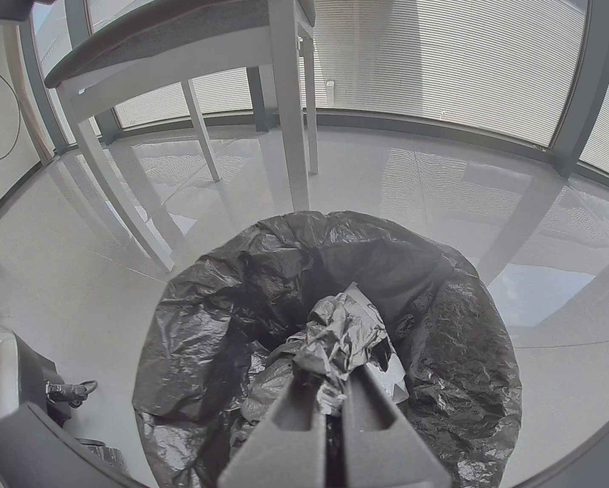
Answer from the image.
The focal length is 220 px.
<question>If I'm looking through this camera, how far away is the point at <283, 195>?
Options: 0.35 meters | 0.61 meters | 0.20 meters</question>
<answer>0.61 meters</answer>
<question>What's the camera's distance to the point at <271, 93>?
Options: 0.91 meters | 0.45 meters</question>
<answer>0.91 meters</answer>
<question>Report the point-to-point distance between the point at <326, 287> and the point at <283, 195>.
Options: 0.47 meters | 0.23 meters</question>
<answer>0.47 meters</answer>
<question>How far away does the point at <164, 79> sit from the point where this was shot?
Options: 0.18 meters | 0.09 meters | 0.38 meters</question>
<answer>0.18 meters</answer>
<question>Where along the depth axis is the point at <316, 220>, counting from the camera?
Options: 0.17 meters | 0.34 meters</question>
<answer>0.17 meters</answer>
